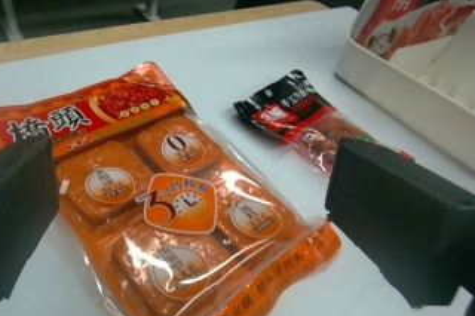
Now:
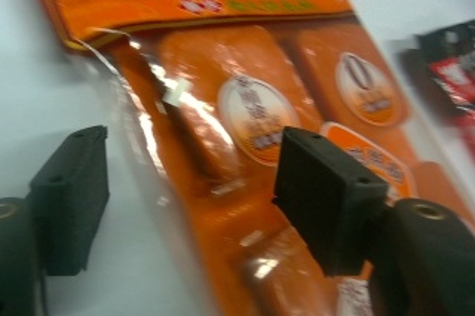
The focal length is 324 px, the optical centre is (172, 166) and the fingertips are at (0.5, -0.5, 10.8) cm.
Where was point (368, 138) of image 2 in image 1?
[184, 174]
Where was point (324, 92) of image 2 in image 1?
[154, 160]
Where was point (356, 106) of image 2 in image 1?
[175, 160]
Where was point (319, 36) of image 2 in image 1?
[151, 132]
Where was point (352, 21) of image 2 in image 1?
[179, 114]
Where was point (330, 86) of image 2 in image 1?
[157, 155]
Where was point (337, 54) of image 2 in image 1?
[163, 137]
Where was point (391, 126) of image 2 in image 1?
[199, 164]
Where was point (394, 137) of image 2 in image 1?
[203, 169]
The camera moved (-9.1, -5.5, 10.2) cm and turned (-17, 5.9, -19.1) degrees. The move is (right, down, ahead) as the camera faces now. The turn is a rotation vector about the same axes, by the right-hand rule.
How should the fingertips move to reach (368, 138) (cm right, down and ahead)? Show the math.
In image 1: (184, 174)
Lens distortion: small
Corrected for the turn = (184, 174) rotated by (17, -5.9, 19.1) degrees = (164, 75)
Disparity in x = 164 - 368 = -204 px
Pixels from centre = 164 - 172 = -8 px
Depth = (focal length * move right - pixels from centre * move ahead) / disparity = (324 * (-9.1) - (-8) * 10.2) / (-204) = (-2948.4 - (-81.6)) / (-204) = -2866.8 / (-204) = 14.1 cm
Right of the camera ~ 8.7 cm
Down from the camera ~ -1.2 cm
From the fingertips = (right, down, depth) - fingertips = (8.7, -1.2, 14.1) - (0.5, -0.5, 10.8) = (8.2, -0.7, 3.3) cm
Between the fingers? no
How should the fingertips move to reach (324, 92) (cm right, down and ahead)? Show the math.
In image 1: (154, 160)
Lens distortion: small
Corrected for the turn = (154, 160) rotated by (17, -5.9, 19.1) degrees = (139, 50)
Disparity in x = 139 - 324 = -185 px
Pixels from centre = 139 - 172 = -33 px
Depth = (focal length * move right - pixels from centre * move ahead) / disparity = (324 * (-9.1) - (-33) * 10.2) / (-185) = (-2948.4 - (-336.6)) / (-185) = -2611.8 / (-185) = 14.1 cm
Right of the camera = (x - centre x) * depth / focal length = (324 - 172) * 14.1 / 324 = 6.6 cm
Down from the camera = (y - centre y) * depth / focal length = (92 - 166) * 14.1 / 324 = -3.2 cm
From the fingertips = (right, down, depth) - fingertips = (6.6, -3.2, 14.1) - (0.5, -0.5, 10.8) = (6.1, -2.7, 3.3) cm
Between the fingers? no
